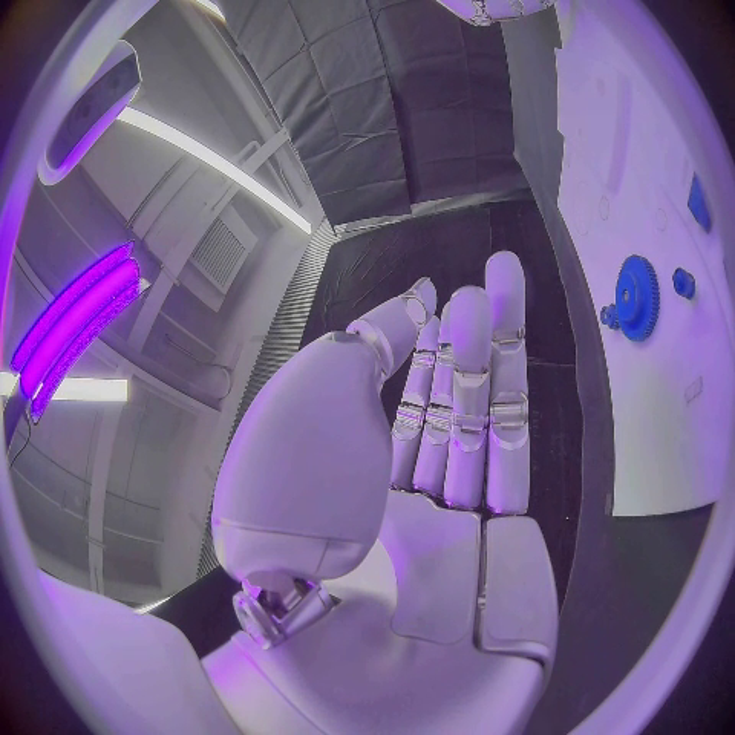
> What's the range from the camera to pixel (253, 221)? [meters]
It's 1.643 m away.
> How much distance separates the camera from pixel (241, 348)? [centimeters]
Approximately 141.7 cm.
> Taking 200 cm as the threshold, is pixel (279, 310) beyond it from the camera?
no
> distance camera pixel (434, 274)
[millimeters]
Around 898 mm.
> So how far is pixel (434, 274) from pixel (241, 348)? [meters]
I'd say 1.408 m.
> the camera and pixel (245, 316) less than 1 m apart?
no
